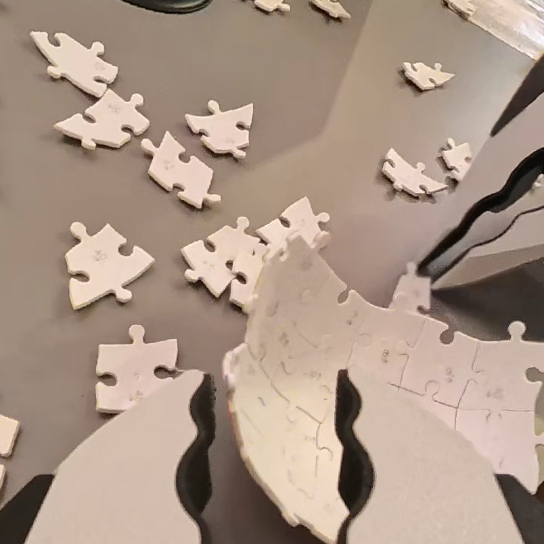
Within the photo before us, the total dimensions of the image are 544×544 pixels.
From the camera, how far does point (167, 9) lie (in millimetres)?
338

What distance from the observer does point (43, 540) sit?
0.237 feet

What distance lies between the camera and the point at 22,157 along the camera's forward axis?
235mm

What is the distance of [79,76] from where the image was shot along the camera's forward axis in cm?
27.5

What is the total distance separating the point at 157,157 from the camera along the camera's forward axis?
261 mm

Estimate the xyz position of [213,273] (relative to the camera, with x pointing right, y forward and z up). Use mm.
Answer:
(-24, 231, -4)

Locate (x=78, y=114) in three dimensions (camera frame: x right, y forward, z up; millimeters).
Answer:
(-84, 264, 62)

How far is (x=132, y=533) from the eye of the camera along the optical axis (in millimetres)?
73

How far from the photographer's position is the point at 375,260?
0.282 m

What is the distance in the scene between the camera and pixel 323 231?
27.3 cm

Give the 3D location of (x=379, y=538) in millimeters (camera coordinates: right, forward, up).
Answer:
(16, 72, -39)

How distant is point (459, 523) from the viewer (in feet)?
0.246
